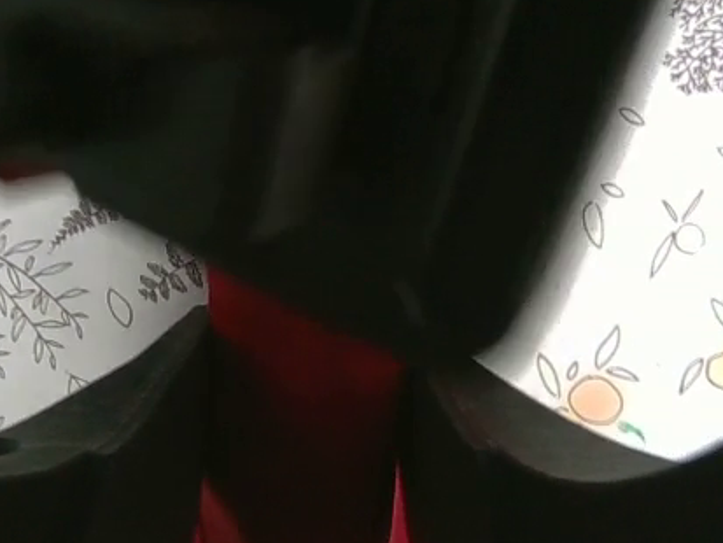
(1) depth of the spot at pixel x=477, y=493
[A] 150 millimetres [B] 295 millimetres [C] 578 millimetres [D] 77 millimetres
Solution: [D] 77 millimetres
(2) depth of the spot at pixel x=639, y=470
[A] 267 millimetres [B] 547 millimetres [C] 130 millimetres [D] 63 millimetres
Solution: [D] 63 millimetres
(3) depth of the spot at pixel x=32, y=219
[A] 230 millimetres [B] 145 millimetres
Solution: [B] 145 millimetres
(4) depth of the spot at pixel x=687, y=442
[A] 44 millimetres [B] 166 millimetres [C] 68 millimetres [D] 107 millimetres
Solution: [B] 166 millimetres
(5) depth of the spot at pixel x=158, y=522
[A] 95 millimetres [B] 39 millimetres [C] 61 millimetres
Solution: [A] 95 millimetres
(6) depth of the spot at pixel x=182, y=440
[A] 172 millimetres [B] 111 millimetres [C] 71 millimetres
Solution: [B] 111 millimetres
